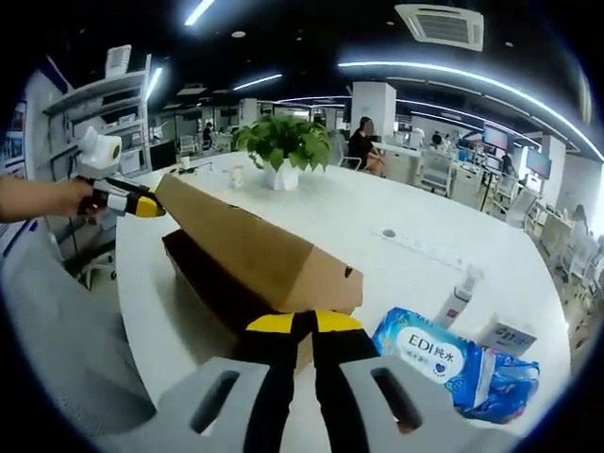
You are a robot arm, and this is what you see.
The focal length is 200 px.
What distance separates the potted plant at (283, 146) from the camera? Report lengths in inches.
25.4 in
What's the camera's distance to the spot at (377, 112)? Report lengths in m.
4.586 m
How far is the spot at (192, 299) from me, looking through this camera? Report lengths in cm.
28.3 cm
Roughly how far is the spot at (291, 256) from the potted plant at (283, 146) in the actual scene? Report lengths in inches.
24.2 in
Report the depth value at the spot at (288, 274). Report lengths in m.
0.099 m
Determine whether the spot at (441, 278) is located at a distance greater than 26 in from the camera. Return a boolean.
false
